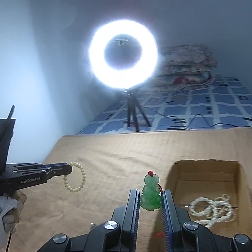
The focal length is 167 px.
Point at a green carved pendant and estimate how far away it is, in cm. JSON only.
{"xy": [151, 193], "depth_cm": 11.7}
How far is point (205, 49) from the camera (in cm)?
96.1
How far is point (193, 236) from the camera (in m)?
0.068
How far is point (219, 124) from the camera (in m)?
0.653
